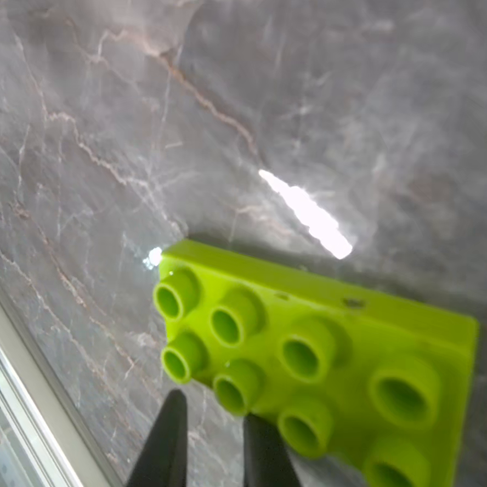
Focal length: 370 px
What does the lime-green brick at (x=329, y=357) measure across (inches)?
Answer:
Approximately 1.3 inches
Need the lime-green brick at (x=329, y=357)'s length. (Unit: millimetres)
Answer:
Approximately 58 millimetres
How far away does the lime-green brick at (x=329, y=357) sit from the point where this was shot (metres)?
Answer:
Approximately 0.063 metres
